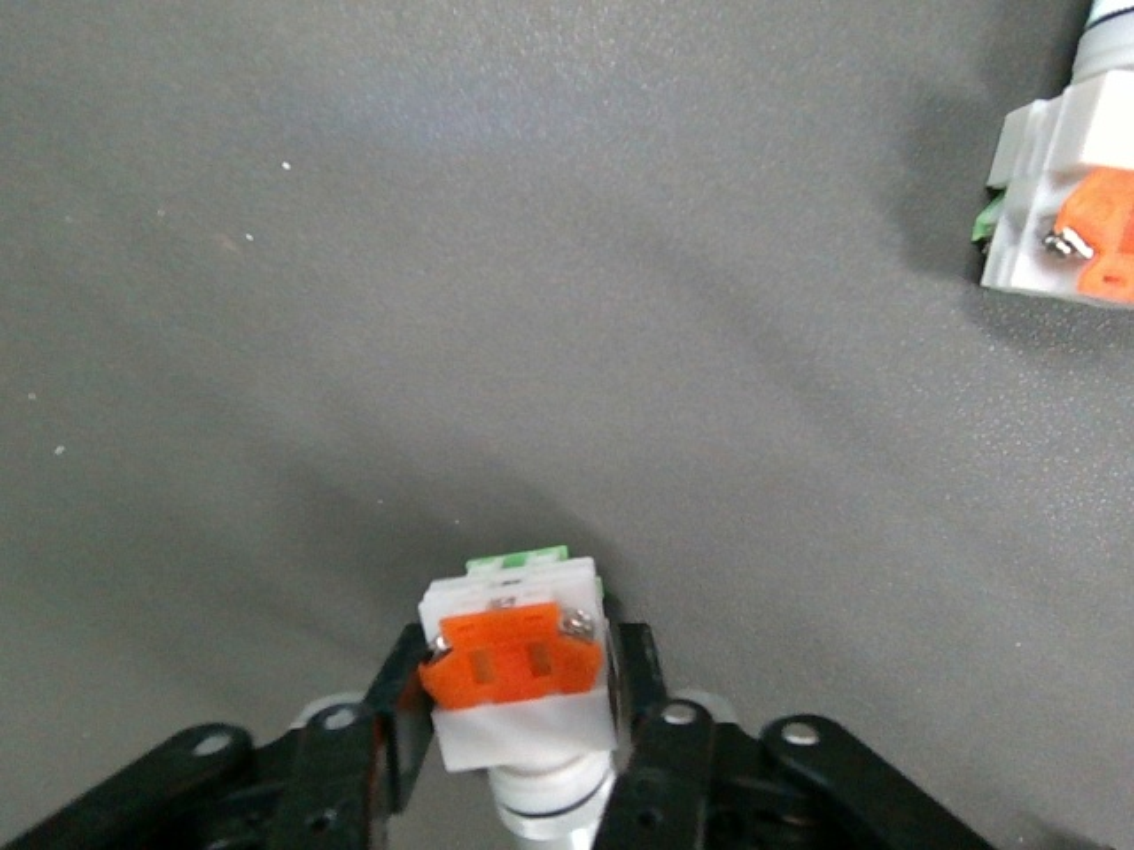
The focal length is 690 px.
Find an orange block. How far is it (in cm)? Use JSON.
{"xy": [509, 656], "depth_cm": 13.1}
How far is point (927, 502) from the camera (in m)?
0.151
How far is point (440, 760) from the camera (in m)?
0.173
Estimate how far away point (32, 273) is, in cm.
15.0
